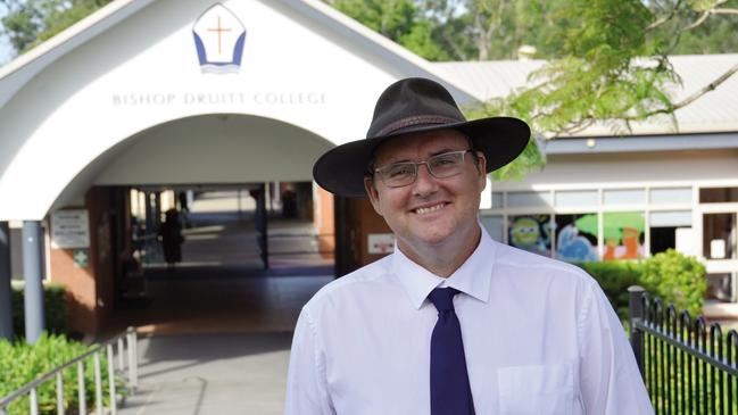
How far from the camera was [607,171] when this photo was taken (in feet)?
55.4

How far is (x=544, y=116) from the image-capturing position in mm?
8812

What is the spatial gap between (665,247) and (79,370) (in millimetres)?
10845

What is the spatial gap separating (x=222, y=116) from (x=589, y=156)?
6306mm

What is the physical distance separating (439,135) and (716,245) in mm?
15204

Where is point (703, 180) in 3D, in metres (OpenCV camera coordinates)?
(5.46, -0.45, 16.94)

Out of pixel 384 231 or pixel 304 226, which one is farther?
pixel 304 226

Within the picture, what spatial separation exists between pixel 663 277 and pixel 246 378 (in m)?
6.67

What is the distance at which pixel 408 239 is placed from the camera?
312 cm

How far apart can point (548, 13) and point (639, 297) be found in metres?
4.22

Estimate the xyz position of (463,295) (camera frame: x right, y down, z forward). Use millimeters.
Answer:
(280, 260, 3072)

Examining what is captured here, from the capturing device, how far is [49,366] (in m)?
10.8

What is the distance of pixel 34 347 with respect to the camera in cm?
1166

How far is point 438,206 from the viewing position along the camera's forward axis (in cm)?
304

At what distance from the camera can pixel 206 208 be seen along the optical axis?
59062 millimetres

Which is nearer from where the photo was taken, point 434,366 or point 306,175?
point 434,366

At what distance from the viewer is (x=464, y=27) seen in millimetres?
57719

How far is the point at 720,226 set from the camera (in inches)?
688

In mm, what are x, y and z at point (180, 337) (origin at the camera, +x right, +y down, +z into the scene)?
(-3008, 2066, 16516)

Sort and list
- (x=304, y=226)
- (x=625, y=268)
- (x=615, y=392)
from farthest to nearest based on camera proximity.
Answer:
1. (x=304, y=226)
2. (x=625, y=268)
3. (x=615, y=392)

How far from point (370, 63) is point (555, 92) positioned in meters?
4.04

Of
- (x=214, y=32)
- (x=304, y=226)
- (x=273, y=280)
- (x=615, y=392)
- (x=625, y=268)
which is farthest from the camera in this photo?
(x=304, y=226)

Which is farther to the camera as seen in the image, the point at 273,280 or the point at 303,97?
the point at 273,280
